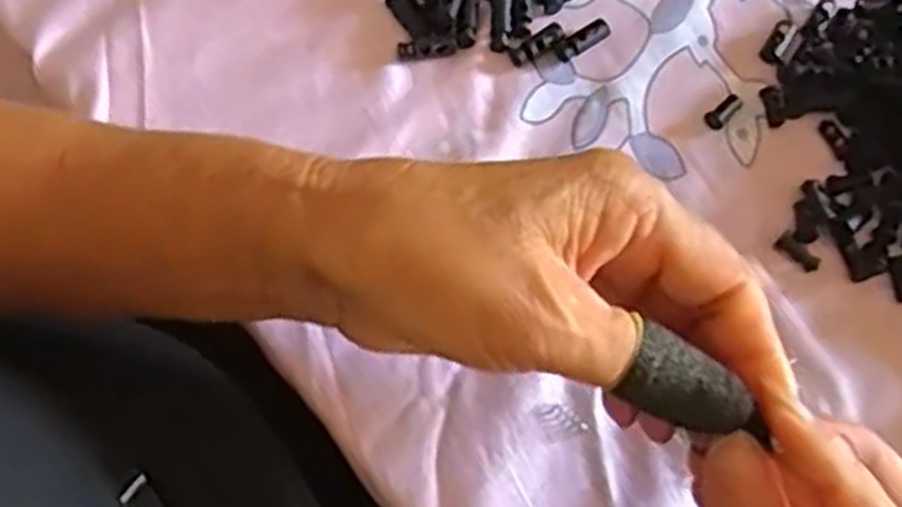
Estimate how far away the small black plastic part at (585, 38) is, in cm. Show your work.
Edge pixels: (555, 54), (608, 24)
Real span ≈ 2.6 cm
Apparent span = √((608 − 555)² + (54 − 24)²) = 61 px
Focal length ≈ 920 px
Distance from the camera = focal length × real span / apparent span = 920 × 2.6 / 61 = 39.2 cm
